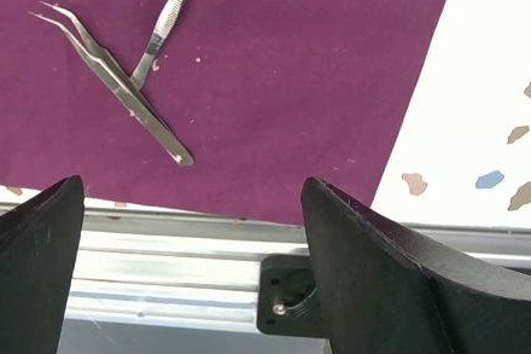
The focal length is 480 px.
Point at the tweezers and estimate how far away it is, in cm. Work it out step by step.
Pixel: (97, 57)
Opposite edges: (41, 1), (191, 155)
Size in pixels = √((191 - 41)² + (155 - 1)²) = 215 px
Real size ≈ 11.5 cm
Depth = focal length × real size / size in pixels = 480 × 11.5 / 215 = 25.7 cm
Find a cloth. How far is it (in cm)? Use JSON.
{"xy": [292, 54], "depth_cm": 24.0}
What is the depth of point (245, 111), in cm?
25.8
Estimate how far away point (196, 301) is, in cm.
34.1
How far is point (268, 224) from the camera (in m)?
0.30
